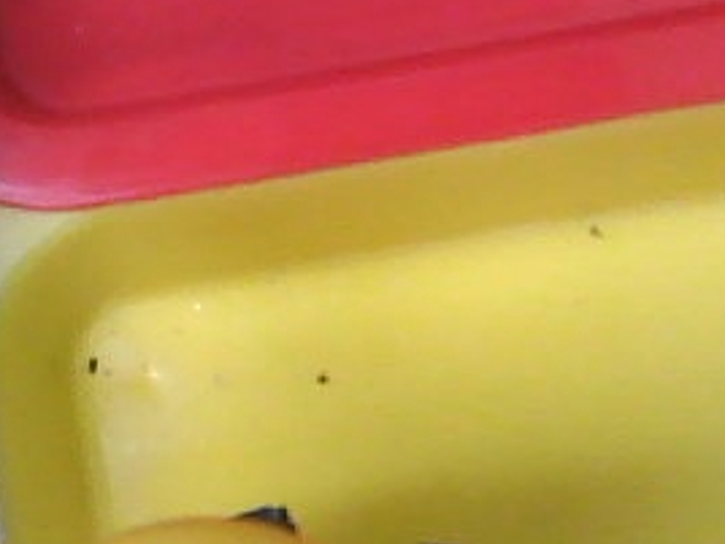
Input: Is distance camera to the point at (683, 447) smaller than 20 in?
Options: Yes | No
Output: Yes
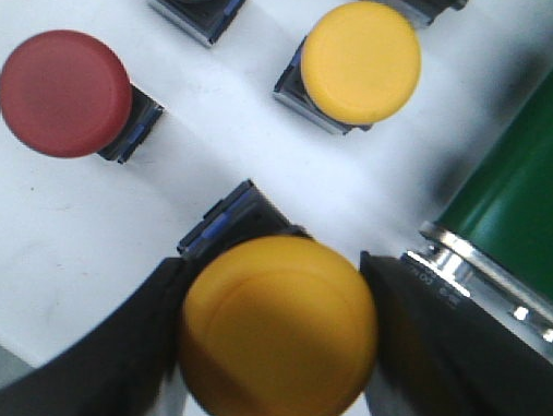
Input: Is distance camera to the point at (455, 282) smaller than 4 in?
Options: No | Yes
Output: No
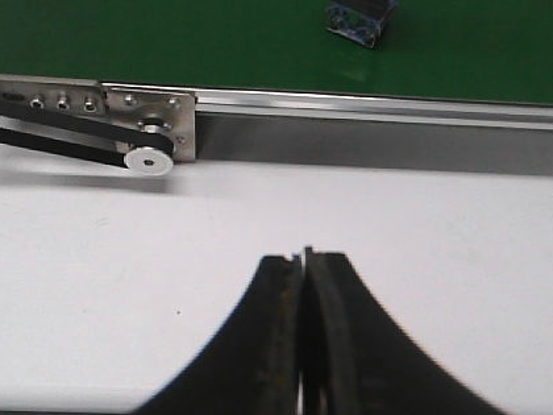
Input: Is distance camera to the point at (165, 53) smaller than 30 in?
Options: Yes | No
Output: Yes
